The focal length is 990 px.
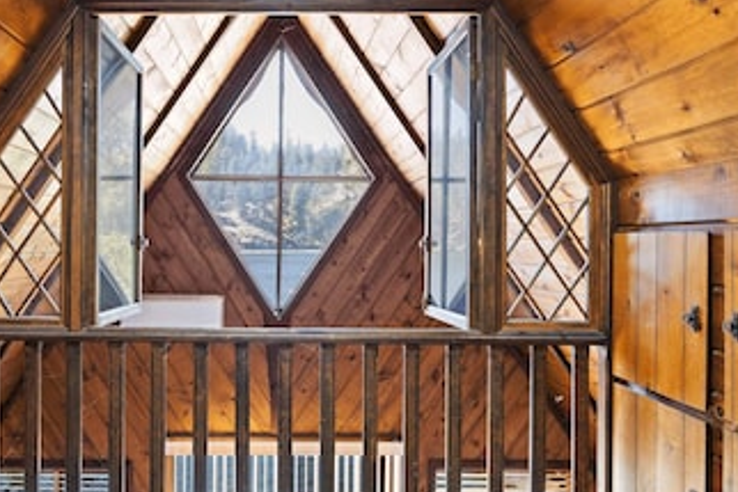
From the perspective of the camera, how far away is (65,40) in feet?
9.80

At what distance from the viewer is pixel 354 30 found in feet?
16.1

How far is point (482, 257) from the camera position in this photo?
10.3 ft

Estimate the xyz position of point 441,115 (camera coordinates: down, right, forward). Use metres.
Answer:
(-0.47, 0.25, 3.57)

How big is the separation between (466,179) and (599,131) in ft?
1.46

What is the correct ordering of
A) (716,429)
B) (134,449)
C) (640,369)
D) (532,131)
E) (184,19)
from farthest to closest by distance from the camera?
(134,449) > (184,19) > (532,131) > (640,369) > (716,429)

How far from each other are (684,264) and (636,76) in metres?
0.49

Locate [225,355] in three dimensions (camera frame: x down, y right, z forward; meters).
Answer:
(0.66, -0.86, 5.85)

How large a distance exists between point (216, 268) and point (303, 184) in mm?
712

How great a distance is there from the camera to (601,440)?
327cm

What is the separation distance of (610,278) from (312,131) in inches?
113

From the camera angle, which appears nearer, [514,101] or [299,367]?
[514,101]

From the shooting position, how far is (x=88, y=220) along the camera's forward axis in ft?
10.0

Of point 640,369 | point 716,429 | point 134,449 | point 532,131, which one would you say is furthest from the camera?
point 134,449

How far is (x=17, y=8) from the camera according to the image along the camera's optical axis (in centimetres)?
265

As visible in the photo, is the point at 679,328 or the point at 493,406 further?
the point at 493,406

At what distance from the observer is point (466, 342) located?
3132 millimetres

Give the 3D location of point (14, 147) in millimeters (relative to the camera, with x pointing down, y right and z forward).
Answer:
(-335, -1204, 3266)

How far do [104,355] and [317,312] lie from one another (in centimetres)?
129

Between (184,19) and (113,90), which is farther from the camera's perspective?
(184,19)

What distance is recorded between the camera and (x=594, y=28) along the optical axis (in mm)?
2600

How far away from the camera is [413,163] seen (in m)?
5.44

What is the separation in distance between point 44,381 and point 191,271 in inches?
41.0
